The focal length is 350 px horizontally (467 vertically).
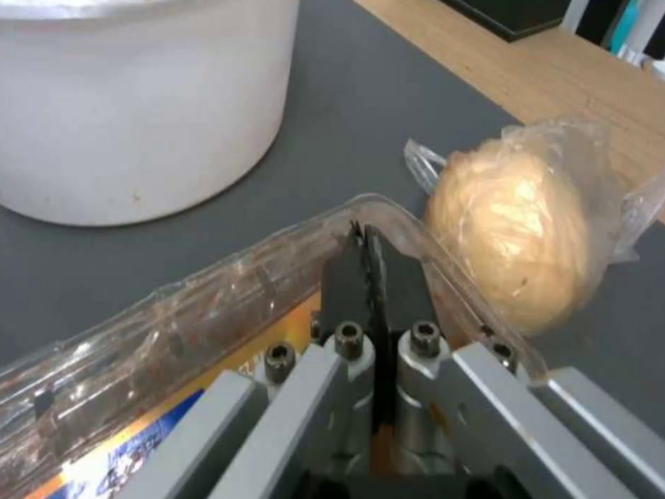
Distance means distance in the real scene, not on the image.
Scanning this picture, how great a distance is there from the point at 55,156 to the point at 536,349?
0.23 metres

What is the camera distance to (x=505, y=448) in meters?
0.07

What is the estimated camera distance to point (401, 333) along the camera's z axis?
0.315ft

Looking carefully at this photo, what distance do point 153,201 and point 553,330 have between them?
8.27 inches

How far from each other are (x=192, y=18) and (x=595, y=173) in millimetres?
179

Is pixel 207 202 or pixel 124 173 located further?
pixel 207 202

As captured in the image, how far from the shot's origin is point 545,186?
0.484 feet

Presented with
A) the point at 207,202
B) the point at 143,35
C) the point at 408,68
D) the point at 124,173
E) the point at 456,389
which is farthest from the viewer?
the point at 408,68

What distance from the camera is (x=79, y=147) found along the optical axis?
0.14 m

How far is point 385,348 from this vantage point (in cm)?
9.9

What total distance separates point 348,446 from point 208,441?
0.127 ft

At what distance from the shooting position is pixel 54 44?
0.11 meters

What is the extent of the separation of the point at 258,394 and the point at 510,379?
0.05 metres

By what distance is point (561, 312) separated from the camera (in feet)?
0.51

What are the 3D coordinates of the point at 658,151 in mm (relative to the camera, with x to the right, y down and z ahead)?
(270, -61, 283)

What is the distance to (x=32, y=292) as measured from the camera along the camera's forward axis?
0.16 m

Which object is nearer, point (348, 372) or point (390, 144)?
point (348, 372)

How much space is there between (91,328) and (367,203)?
0.15m

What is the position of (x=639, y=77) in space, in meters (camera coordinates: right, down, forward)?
(0.331, -0.139, 0.368)

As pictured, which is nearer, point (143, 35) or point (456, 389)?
point (456, 389)

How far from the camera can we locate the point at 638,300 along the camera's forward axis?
191mm

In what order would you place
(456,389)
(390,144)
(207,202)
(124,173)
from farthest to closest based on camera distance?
(390,144)
(207,202)
(124,173)
(456,389)

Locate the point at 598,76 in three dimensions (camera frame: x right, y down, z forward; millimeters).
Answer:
(279, -136, 357)
